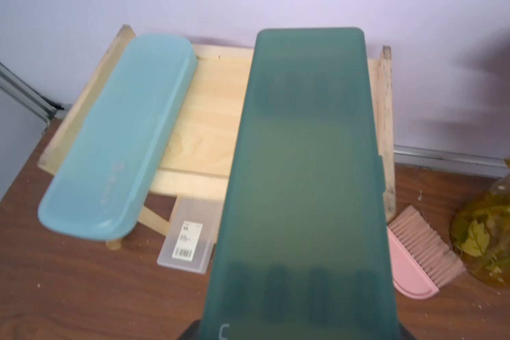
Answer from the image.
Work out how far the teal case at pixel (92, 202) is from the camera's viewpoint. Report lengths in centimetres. ~19.9 cm
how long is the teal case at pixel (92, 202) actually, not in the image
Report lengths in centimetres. ~23.5 cm
